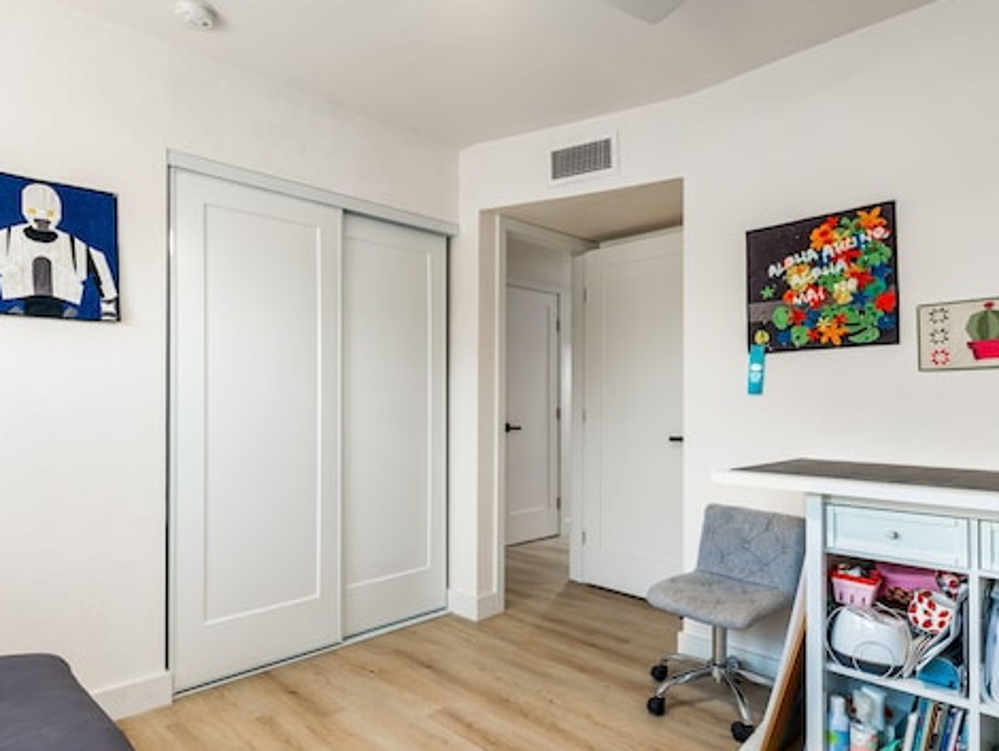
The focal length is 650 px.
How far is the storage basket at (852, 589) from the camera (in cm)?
189.7
